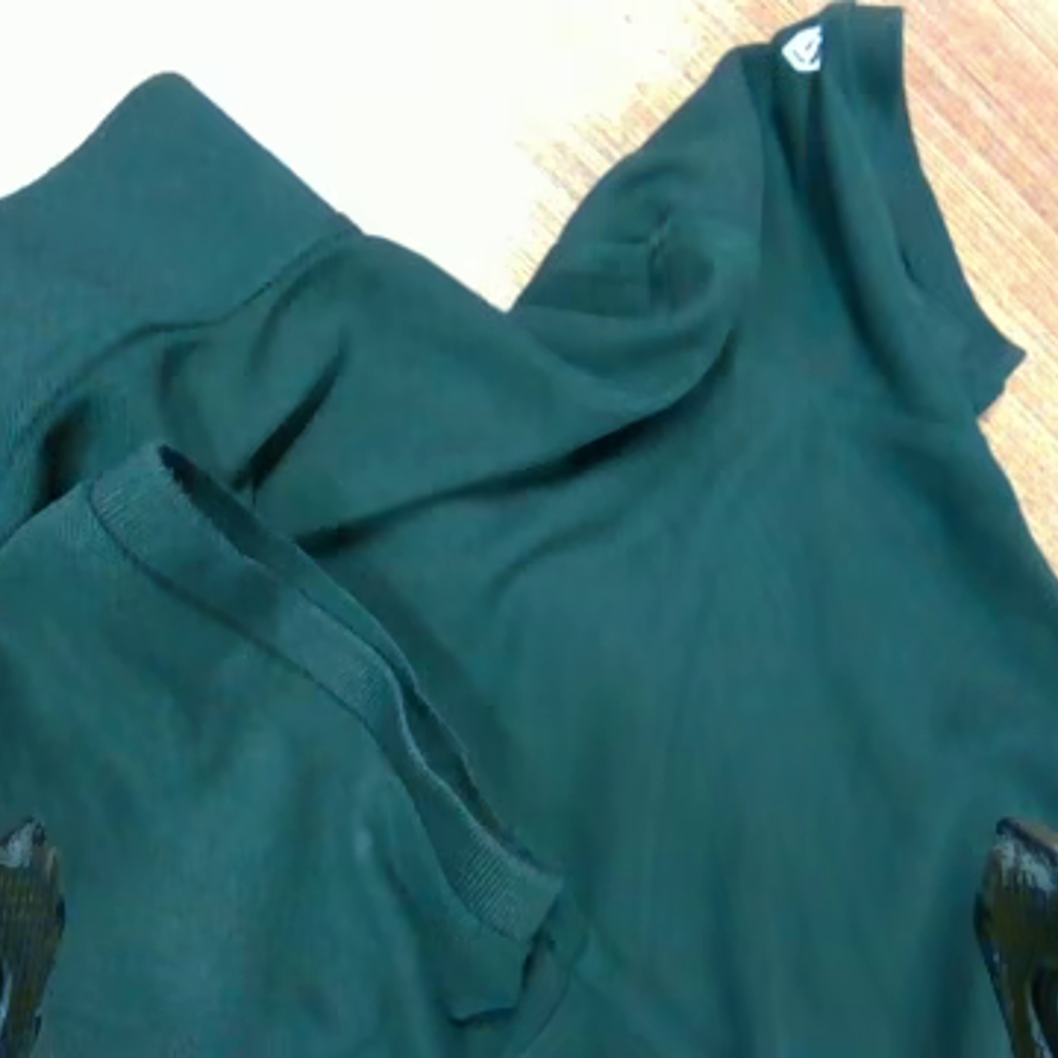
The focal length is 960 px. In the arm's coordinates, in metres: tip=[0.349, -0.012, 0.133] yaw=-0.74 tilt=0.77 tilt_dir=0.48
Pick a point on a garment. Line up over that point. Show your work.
Garment: pixel (621, 512)
Going straight down, the gripper lands at: (340, 820)
Gap right in the picture ≈ 0.074 m
Gap up in the picture ≈ 0.082 m
Picture right, in the arm's axes = (cos(yaw), sin(yaw)) = (cos(-0.74), sin(-0.74)) = (0.738, -0.674)
Picture up, in the arm's axes = (-sin(yaw), cos(yaw)) = (0.674, 0.738)
Move = gap right · picture right + gap up · picture up = 0.074 · (0.738, -0.674) + 0.082 · (0.674, 0.738) = (0.110, 0.011) m
Target = tip + move = (0.349, -0.012) + (0.110, 0.011) = (0.459, -0.001) m
Distance to move = √(0.110² + 0.011²) = 0.111 m
Lined up before moving (within 0.02 m)? 0.111 ≥ 0.02, so no
